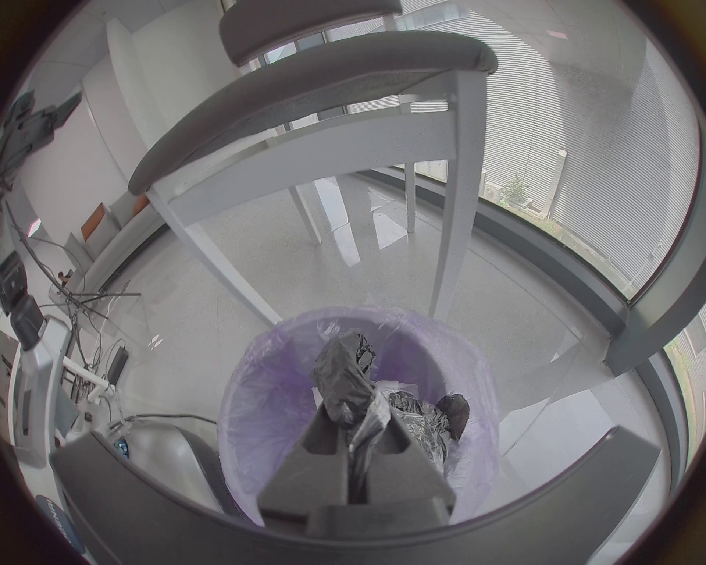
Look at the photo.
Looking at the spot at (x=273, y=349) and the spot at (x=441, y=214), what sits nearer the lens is the spot at (x=273, y=349).
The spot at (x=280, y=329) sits 187 mm from the camera.
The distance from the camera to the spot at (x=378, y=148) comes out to 111 mm.
